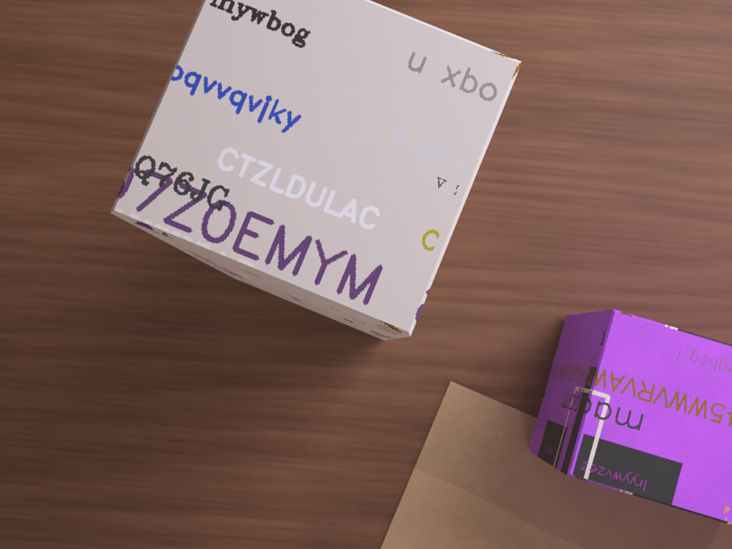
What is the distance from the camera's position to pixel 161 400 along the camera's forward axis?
410 millimetres

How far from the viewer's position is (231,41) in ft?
0.683

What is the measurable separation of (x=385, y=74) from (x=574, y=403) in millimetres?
188

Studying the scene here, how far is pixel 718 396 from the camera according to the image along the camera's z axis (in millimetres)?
334

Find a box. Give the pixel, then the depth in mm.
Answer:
(319, 152), 206 mm

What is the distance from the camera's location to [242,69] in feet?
0.682

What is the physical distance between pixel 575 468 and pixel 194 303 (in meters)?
0.182

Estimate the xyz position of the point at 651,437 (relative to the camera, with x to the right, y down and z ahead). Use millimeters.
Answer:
(103, 59, 333)

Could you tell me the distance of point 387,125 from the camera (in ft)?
0.679

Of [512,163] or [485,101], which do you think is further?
[512,163]

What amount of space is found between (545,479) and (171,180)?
26.2 cm

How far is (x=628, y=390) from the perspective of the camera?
1.095 ft

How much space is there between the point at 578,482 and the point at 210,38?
279mm

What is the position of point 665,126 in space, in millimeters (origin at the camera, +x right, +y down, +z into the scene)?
(137, -68, 421)

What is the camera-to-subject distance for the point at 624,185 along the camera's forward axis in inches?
16.48

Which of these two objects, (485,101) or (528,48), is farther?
(528,48)

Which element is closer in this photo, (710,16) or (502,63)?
(502,63)

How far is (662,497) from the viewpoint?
0.331 metres
